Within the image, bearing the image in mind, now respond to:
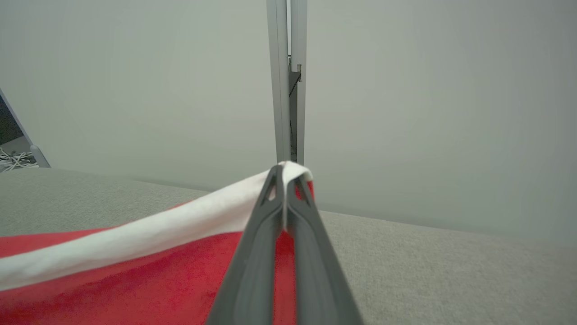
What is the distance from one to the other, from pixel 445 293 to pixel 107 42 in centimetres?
79.5

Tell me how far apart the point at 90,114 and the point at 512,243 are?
98.8cm

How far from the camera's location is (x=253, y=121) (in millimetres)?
536

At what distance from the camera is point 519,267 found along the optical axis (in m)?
0.219

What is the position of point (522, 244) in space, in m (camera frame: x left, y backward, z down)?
(-0.287, -0.253, 0.104)

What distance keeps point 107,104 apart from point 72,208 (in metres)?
0.421

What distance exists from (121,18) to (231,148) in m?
0.390

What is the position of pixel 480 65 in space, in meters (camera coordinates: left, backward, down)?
(-0.345, -0.379, -0.168)

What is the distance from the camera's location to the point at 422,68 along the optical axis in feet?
1.330

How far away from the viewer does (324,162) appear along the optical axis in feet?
1.800

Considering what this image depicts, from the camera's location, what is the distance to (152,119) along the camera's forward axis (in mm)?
605

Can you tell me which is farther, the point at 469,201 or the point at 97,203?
the point at 469,201

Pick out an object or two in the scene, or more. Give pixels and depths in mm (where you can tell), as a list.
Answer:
- grey post (283,81): 487 mm
- red cloth (135,289)

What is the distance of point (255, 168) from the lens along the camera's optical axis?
59.6 cm

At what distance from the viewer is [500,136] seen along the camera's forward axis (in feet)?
1.378

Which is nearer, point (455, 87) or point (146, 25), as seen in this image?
point (455, 87)

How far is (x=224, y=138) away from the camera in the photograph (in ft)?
1.895

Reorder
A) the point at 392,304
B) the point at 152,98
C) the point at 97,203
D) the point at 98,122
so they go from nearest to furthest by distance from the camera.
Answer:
the point at 392,304 → the point at 97,203 → the point at 152,98 → the point at 98,122
